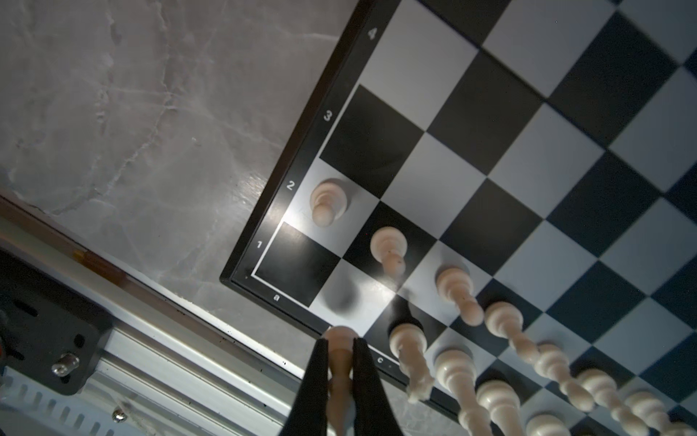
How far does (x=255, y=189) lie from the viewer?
12.7cm

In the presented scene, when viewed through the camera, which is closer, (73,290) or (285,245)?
(285,245)

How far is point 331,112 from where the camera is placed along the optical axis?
9.9 cm

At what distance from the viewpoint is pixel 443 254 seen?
0.112 metres

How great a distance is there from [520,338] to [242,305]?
14.1cm

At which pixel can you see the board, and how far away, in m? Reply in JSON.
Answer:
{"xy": [529, 158], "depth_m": 0.099}

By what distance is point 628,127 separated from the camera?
94 millimetres

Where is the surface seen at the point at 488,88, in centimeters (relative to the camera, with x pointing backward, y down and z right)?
(-9.3, -4.4, 5.6)

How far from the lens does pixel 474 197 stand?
10.5 cm

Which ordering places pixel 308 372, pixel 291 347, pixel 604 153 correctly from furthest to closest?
1. pixel 291 347
2. pixel 604 153
3. pixel 308 372

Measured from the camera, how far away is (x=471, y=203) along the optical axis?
105 mm

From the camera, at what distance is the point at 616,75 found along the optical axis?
0.294ft

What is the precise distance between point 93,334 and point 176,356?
0.160 ft

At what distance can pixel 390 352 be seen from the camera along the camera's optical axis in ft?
0.422

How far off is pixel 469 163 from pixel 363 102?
0.163 ft

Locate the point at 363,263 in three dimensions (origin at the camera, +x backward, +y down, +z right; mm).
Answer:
(-116, 23, 11)

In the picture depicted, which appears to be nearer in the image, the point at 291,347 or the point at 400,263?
the point at 400,263
